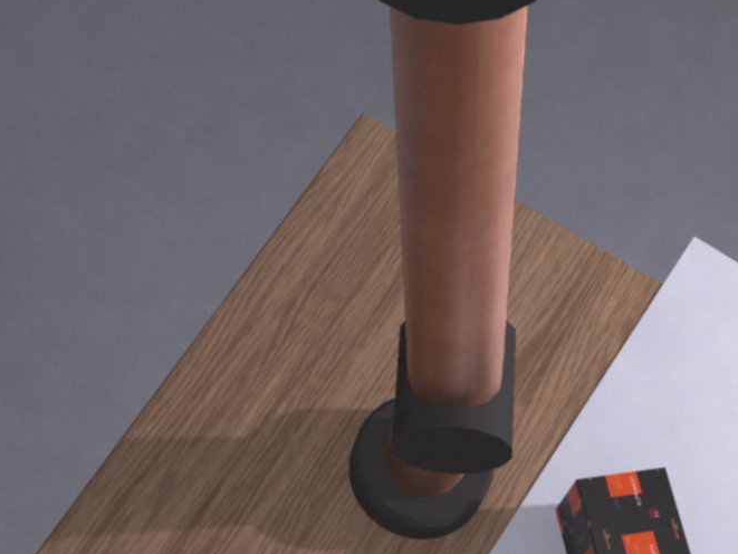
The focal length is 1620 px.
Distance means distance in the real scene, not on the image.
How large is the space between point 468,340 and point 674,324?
0.41 metres

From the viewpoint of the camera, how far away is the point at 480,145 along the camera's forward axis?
77.9cm

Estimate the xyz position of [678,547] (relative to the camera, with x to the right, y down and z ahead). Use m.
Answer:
(0.220, 0.193, 1.156)

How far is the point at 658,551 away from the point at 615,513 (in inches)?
1.55

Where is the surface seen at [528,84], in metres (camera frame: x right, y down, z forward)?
(0.255, -0.308, 2.593)

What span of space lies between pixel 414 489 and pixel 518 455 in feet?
0.36

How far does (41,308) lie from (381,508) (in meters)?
1.22

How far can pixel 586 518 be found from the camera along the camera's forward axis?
1158 millimetres

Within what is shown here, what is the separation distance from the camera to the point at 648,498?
1.17 meters

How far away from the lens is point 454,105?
74.7cm

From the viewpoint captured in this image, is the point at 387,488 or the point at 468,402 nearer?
the point at 468,402

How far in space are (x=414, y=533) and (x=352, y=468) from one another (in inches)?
2.60

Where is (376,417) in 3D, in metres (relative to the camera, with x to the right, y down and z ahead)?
(0.006, 0.104, 1.206)

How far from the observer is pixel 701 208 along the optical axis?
2527 mm

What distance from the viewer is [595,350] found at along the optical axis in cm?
129.9

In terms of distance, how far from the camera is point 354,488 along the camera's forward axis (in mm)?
1202

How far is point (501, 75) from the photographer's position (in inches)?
29.01

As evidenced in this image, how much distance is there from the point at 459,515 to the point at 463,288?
0.33 meters

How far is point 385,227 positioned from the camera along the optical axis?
1.32m
